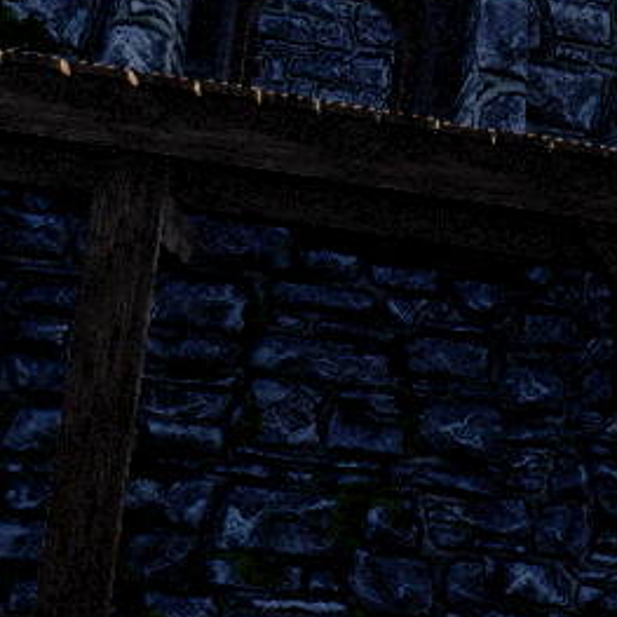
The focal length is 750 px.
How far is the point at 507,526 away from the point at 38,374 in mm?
4012

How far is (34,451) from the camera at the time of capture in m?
6.00

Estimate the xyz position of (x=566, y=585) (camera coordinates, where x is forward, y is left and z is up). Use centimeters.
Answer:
(595, -215, -230)

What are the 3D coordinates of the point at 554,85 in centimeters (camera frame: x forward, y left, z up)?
(701, -235, 209)

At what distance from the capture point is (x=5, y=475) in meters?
6.00

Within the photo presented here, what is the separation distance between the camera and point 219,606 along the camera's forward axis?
19.2ft

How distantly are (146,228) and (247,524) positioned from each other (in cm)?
291

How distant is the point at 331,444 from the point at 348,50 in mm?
11027

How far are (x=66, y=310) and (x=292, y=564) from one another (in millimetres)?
2729

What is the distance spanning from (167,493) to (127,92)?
3267 millimetres

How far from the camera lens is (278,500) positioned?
238 inches

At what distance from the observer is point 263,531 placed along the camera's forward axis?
596 centimetres

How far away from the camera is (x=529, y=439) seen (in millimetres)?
6270

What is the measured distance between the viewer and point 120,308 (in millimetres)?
3965

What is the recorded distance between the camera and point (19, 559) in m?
5.80

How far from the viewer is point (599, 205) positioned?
157 inches

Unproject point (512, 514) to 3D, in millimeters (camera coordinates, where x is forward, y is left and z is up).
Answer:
(6130, -1735, -1754)

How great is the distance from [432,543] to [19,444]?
133 inches
